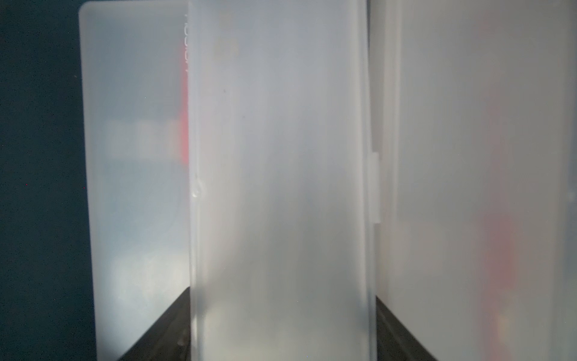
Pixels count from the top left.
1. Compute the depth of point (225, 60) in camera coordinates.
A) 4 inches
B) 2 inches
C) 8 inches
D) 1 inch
A
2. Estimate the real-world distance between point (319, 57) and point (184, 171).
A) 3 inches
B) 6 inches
A
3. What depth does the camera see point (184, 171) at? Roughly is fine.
4 inches
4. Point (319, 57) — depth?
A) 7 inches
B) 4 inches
B
